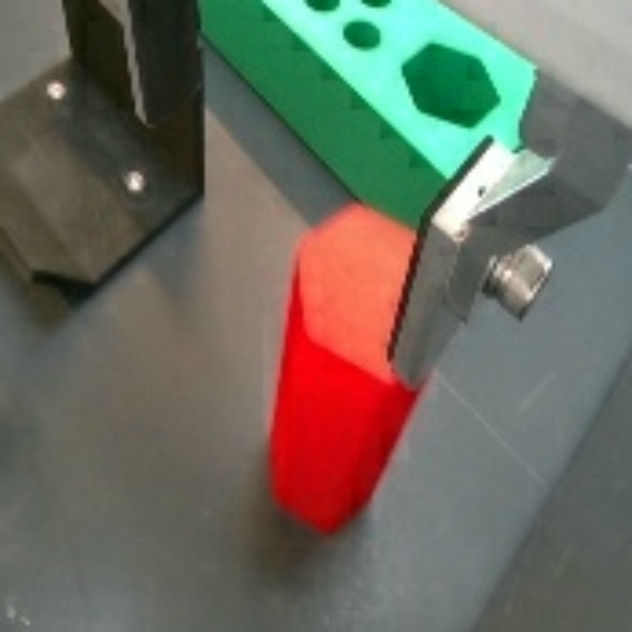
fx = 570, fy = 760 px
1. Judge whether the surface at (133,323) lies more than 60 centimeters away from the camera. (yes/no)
no
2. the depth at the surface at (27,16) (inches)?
Its depth is about 14.3 inches.
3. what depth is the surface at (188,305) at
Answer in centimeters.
Depth: 28.5 centimeters.
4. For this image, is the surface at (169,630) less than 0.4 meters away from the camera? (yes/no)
yes
